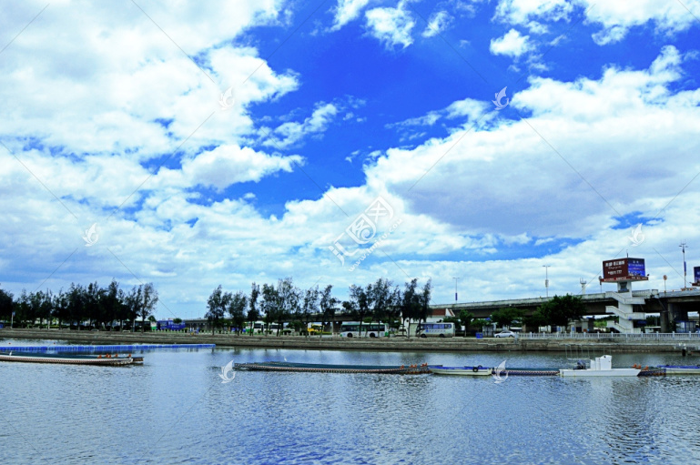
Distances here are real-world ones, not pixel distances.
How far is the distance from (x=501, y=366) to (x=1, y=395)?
197 feet

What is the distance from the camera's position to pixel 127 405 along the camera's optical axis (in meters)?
45.9

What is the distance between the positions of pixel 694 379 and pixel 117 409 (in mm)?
67905

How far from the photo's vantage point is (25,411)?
4169 centimetres

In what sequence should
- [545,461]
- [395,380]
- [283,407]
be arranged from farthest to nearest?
[395,380]
[283,407]
[545,461]

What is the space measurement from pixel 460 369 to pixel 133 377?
4393 centimetres

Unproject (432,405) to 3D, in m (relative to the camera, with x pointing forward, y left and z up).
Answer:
(47.73, -7.60, -15.93)

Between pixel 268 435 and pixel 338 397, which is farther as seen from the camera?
pixel 338 397

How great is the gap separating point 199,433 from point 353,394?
72.4 ft

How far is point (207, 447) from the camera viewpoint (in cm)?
3169

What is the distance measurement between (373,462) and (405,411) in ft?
53.2

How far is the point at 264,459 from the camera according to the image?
29.4 meters

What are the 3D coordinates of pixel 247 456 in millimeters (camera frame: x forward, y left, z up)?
(29875, 5820, -12765)

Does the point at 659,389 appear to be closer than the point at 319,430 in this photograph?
No

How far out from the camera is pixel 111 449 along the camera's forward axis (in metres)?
30.9

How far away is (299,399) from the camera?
50935 millimetres

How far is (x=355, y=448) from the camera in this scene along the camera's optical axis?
31663 millimetres

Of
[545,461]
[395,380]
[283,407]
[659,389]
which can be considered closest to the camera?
[545,461]

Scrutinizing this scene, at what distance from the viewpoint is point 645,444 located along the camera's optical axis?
3266 cm

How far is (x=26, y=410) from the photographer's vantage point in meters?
42.1

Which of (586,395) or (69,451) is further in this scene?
(586,395)

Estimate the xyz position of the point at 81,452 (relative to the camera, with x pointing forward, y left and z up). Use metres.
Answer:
(30.05, 15.17, -12.52)

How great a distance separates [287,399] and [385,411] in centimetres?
1166
